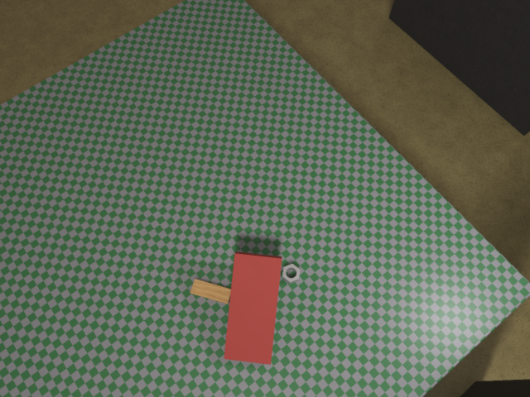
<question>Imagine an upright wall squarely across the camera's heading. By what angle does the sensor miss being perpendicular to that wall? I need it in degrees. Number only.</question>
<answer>22</answer>
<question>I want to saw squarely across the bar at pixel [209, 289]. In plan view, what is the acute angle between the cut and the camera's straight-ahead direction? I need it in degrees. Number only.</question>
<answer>16</answer>
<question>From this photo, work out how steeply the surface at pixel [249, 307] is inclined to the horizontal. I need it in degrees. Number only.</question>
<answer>24</answer>
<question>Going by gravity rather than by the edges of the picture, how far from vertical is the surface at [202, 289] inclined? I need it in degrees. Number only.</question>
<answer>90</answer>
